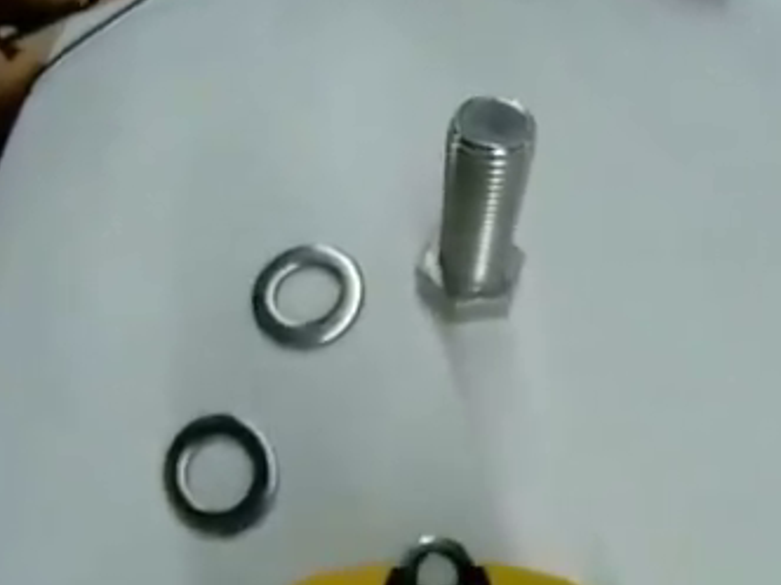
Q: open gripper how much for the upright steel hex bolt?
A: Somewhere near 0.7 inches.
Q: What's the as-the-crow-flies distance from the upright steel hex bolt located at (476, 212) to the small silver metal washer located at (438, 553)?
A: Approximately 3.4 inches.
